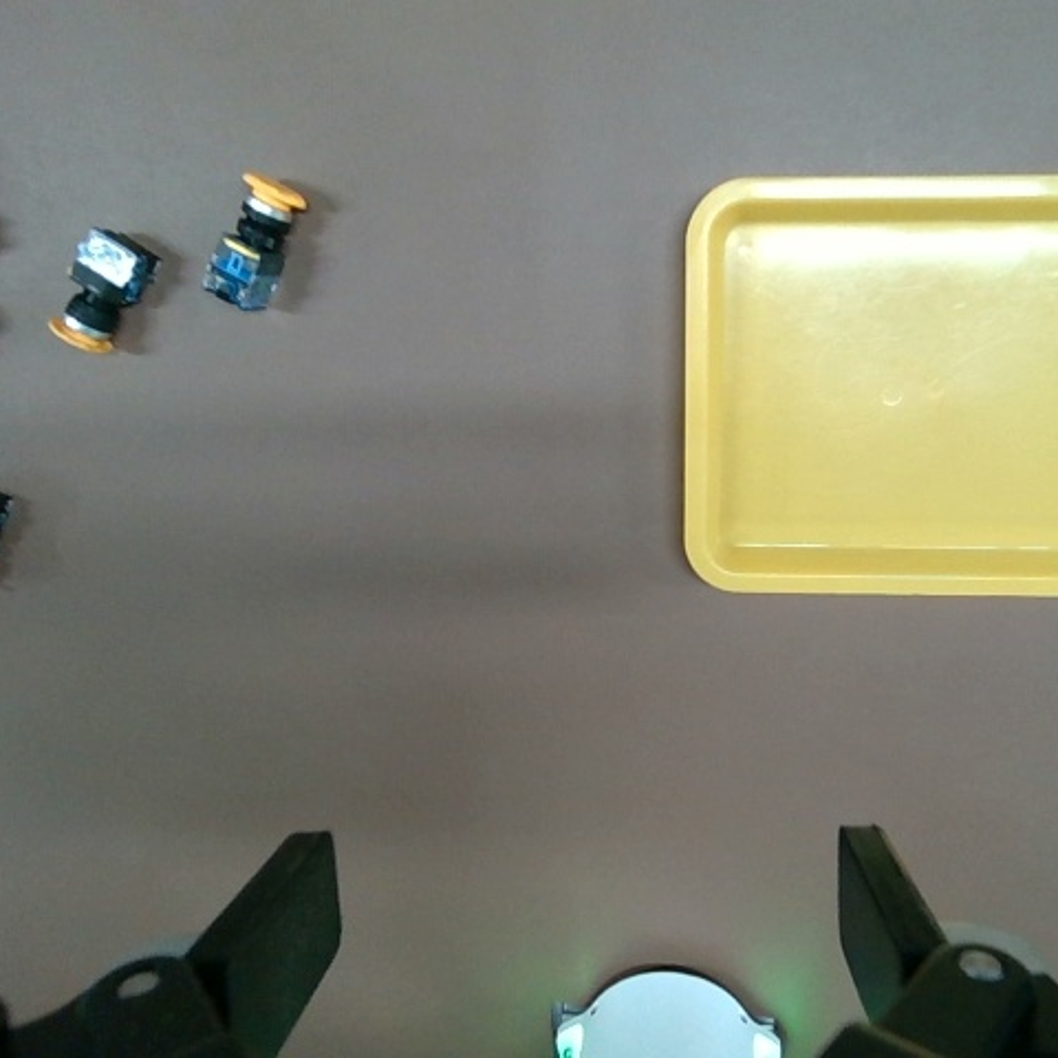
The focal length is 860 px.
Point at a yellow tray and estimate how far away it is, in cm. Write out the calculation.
Location: (955, 375)
Edge pixels: (965, 179), (965, 594)
Apparent size = 594 - 179 = 415 px
Real size ≈ 26.2 cm
Distance from the camera = focal length * real size / apparent size = 860 * 26.2 / 415 = 54.3 cm
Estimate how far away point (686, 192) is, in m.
0.54
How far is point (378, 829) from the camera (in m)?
0.69
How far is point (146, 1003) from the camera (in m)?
0.10
